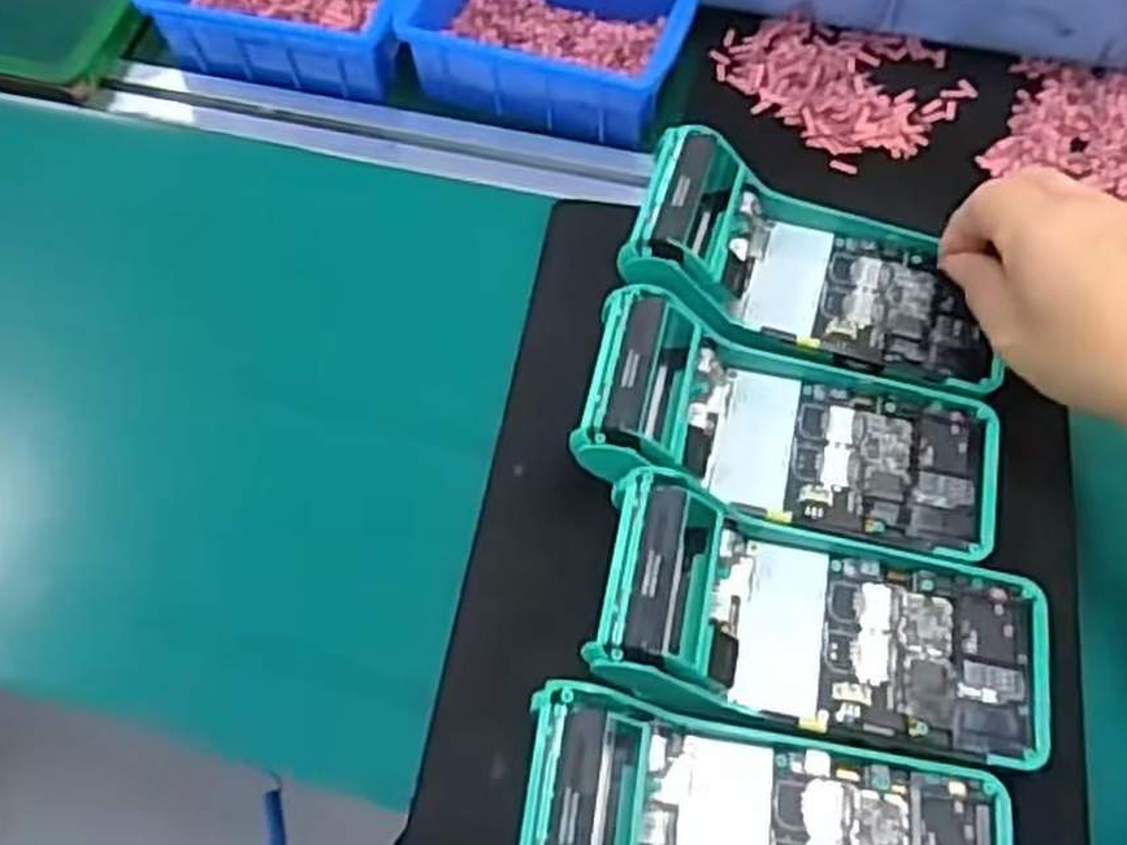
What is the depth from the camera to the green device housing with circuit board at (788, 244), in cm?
42.9
